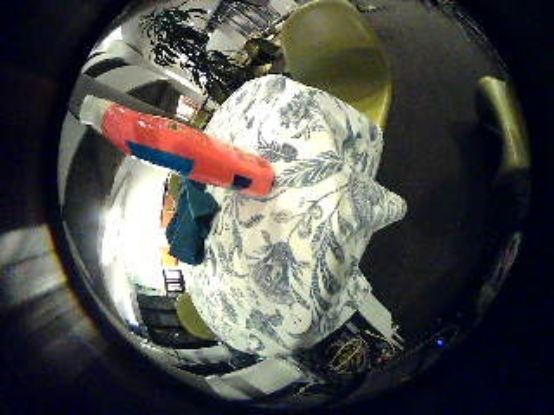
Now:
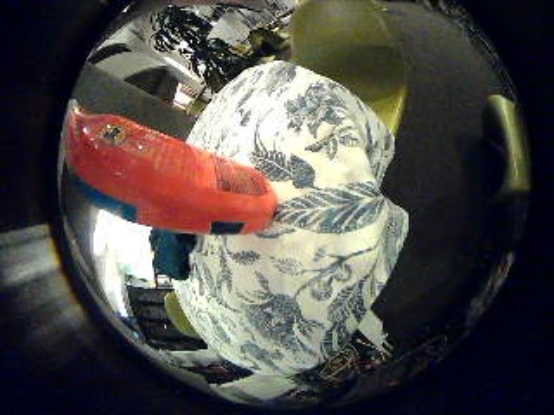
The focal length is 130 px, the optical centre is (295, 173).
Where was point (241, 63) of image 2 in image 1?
[240, 72]
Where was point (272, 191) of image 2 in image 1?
[271, 167]
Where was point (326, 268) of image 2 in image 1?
[306, 211]
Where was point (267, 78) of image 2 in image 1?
[264, 90]
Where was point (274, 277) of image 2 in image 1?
[274, 229]
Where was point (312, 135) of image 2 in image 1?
[295, 128]
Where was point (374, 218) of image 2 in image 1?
[334, 172]
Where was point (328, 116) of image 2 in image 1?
[305, 115]
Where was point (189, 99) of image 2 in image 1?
[192, 110]
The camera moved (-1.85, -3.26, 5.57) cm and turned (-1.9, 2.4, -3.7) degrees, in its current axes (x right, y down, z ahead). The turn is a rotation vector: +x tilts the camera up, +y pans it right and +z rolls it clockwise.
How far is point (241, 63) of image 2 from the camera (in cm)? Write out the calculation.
Match in image 1: (240, 72)
Lens distortion: too large to triangulate
Estimated depth ~ 108.0 cm
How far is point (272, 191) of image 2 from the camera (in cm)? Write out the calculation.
Match in image 1: (271, 167)
Lens distortion: small
Corrected for the turn = (271, 167) rotated by (1.9, -2.4, 3.7) degrees = (266, 161)
Shift in y = 161 - 191 = -30 px
Pixels from centre = 161 - 173 = -12 px
Depth = (focal length * move down - pixels from centre * move ahead) / shift = (130 * (-3.26) - (-12) * 5.57) / (-30) = (-423.8 - (-66.84)) / (-30) = -356.96 / (-30) = 11.9 cm
